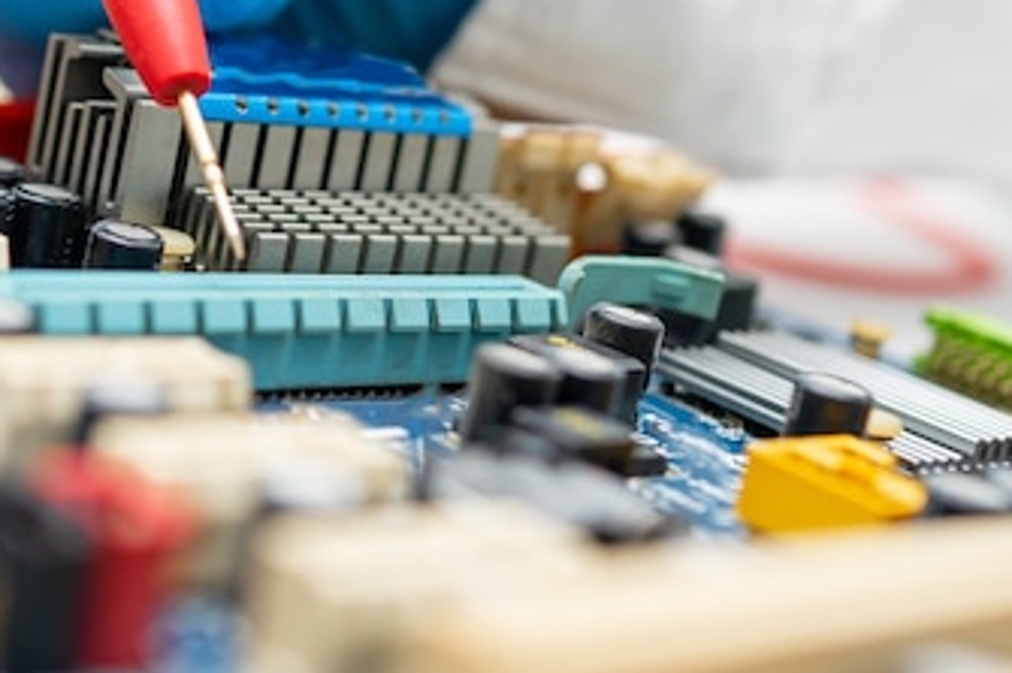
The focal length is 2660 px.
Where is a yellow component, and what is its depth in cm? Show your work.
Pixel: (823, 484)
Edge pixels: (741, 484), (922, 484)
Span in the image = 922 − 741 = 181 px
Actual span ≈ 1.9 cm
Distance = focal length × actual span ÷ span in the image = 2660 × 1.9 ÷ 181 = 27.9 cm
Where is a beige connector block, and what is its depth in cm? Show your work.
Pixel: (246, 469)
Edge pixels: (101, 454), (406, 463)
Span in the image = √((406 − 101)² + (463 − 454)²) = 305 px
Actual span ≈ 2.8 cm
Distance = focal length × actual span ÷ span in the image = 2660 × 2.8 ÷ 305 = 24.4 cm
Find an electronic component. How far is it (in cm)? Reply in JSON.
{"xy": [215, 312], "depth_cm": 29.2}
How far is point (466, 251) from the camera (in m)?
0.334
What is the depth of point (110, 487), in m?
0.237
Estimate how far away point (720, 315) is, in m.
0.353
